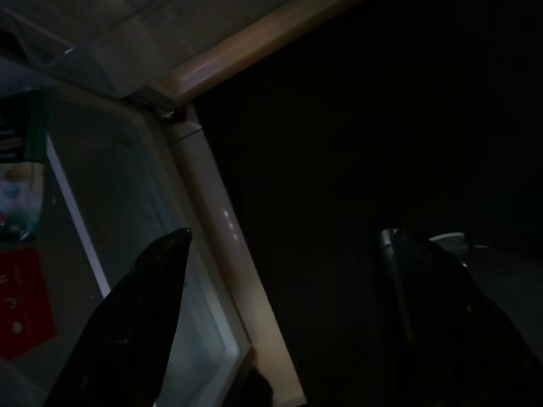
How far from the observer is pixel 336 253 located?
60.2 cm

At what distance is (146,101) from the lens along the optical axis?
0.545m

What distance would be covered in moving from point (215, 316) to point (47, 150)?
35.5 cm

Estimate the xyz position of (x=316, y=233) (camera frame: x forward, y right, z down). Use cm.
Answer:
(60.9, 7.2, 5.5)

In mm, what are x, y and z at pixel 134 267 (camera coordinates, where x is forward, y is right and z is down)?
(88, -36, 17)

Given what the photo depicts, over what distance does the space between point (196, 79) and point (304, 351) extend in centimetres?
50.7

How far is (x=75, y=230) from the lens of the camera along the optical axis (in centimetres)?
39.8

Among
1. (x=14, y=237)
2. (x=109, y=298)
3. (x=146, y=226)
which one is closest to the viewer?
(x=109, y=298)

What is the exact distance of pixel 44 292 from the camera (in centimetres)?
36.7

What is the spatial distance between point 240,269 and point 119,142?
0.979ft

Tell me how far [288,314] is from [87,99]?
0.471 m

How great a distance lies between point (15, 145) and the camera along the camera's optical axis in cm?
35.6

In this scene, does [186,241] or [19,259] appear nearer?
[186,241]

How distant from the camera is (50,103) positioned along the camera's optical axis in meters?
0.381

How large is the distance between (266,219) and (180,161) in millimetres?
189

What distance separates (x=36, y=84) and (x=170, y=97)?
20.6 cm

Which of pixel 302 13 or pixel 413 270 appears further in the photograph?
pixel 302 13

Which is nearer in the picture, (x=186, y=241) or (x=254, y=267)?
(x=186, y=241)

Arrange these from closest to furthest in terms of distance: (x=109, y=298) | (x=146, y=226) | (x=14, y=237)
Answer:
(x=109, y=298) → (x=14, y=237) → (x=146, y=226)

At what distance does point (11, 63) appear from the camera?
1.050 ft

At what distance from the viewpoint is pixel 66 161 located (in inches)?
15.03

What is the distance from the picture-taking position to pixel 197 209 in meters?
0.626

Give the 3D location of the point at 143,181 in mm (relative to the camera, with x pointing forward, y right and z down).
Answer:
(536, -205, -32)
